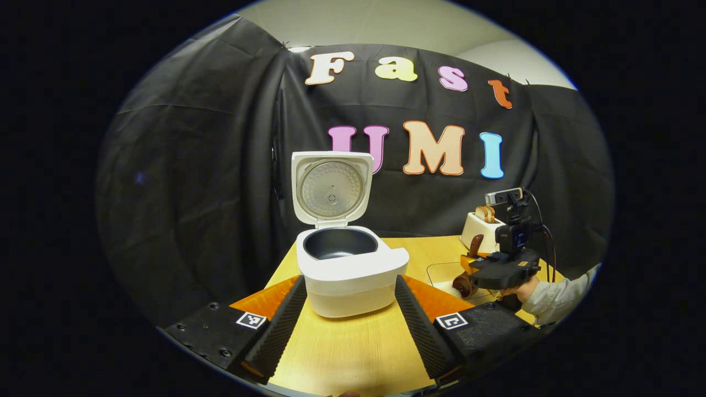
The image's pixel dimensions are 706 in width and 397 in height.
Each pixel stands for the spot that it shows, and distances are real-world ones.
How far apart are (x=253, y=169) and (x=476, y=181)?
1066 mm

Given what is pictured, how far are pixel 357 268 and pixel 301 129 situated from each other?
2.634 feet

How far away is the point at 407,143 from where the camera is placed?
758mm

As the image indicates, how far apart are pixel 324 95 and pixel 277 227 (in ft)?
2.74

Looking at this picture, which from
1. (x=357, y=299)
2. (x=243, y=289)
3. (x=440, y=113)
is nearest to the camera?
(x=357, y=299)

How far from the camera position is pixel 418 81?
2.123ft

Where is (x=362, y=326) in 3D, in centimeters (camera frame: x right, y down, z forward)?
(2.3, 31.5, 30.1)

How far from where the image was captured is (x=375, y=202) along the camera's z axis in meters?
0.87

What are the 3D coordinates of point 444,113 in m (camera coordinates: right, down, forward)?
(0.451, -0.497, 0.675)

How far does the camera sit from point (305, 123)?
0.81m

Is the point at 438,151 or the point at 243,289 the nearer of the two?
the point at 243,289

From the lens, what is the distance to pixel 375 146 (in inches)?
31.34

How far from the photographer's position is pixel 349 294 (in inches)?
11.35

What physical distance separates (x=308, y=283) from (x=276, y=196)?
678 mm

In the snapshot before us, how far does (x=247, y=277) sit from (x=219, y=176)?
0.46 meters

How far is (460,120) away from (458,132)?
0.265 feet

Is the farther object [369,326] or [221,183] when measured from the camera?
[221,183]

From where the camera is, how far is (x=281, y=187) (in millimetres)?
843

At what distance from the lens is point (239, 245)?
1.785 ft

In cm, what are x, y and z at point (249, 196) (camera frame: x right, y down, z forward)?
(-43.5, -2.9, 65.3)

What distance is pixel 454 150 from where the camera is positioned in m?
0.72

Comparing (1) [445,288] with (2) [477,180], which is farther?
(2) [477,180]

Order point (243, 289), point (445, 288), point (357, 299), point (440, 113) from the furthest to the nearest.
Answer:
1. point (440, 113)
2. point (243, 289)
3. point (445, 288)
4. point (357, 299)
